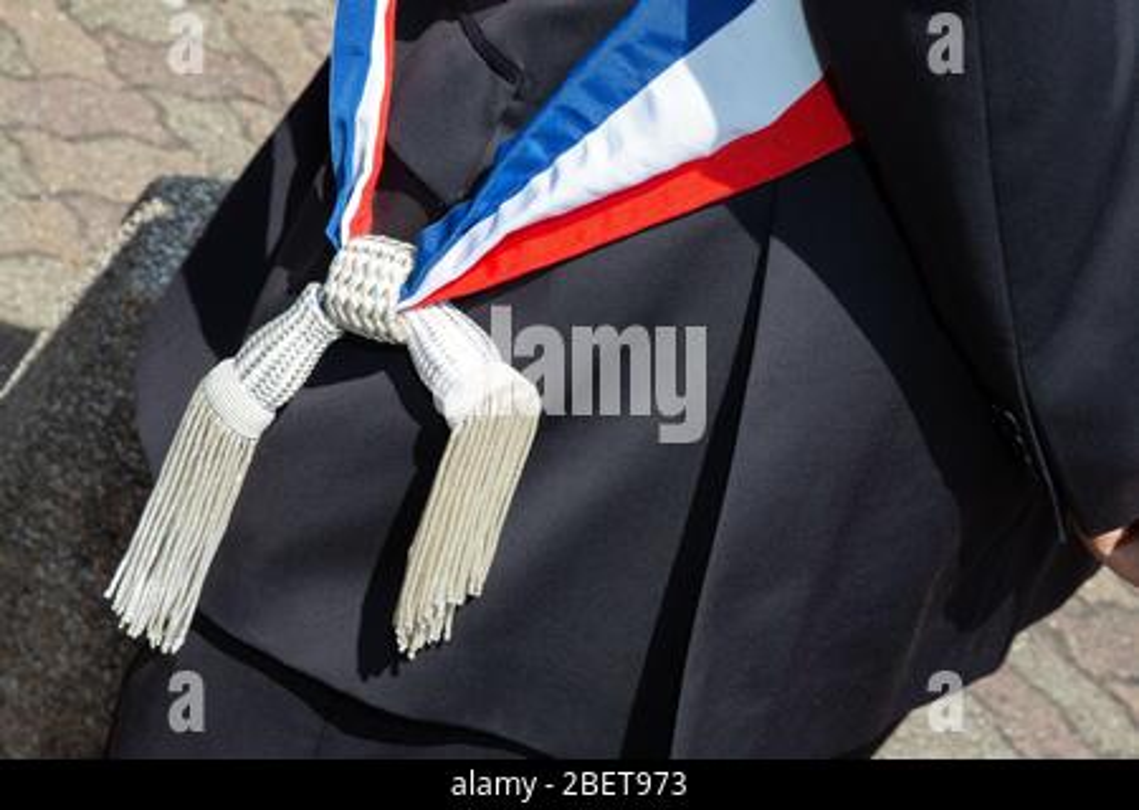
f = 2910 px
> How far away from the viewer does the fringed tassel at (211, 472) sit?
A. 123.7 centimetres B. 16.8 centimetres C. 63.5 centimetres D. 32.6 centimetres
A
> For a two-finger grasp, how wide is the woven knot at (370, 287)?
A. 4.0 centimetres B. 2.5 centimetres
A
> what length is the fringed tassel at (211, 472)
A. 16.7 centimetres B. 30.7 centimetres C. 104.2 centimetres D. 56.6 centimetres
A
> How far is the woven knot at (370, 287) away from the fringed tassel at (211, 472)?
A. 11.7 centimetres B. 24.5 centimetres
A
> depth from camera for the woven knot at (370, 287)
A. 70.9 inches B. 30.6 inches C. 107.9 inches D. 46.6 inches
D
